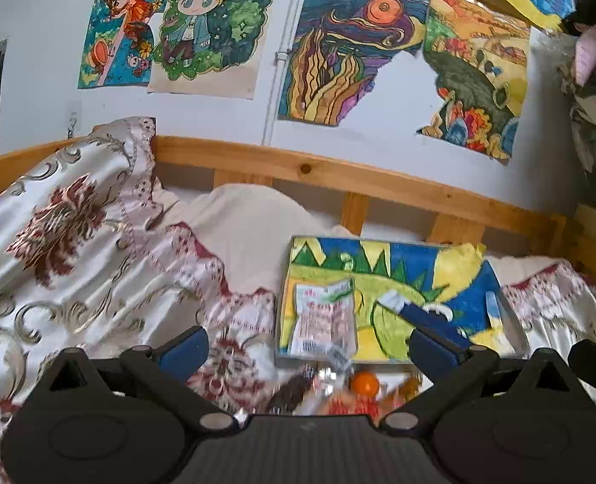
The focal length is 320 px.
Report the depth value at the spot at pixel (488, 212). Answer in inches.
22.1
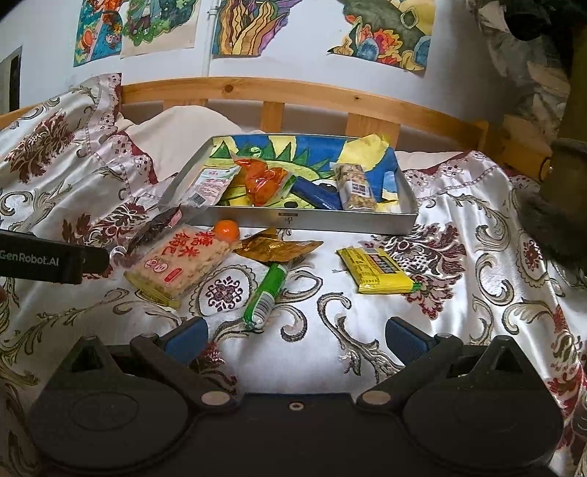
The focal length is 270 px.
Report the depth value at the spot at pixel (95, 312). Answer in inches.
7.1
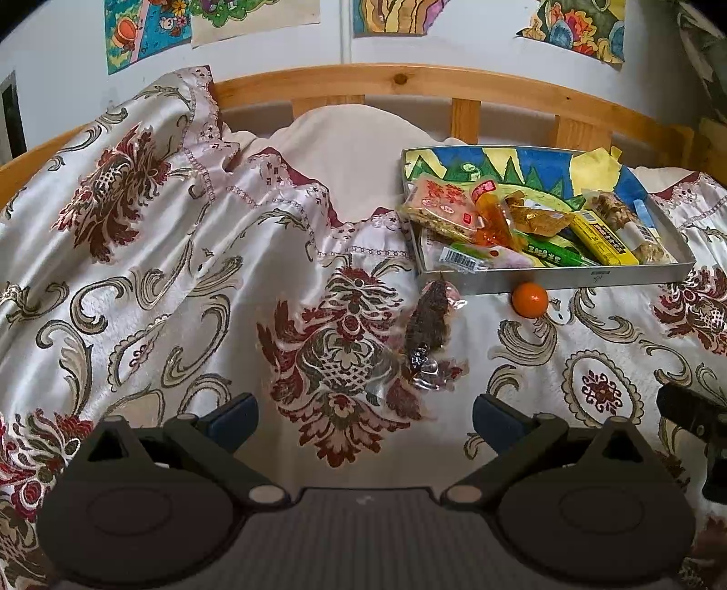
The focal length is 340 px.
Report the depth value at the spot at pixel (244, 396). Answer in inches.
4.7
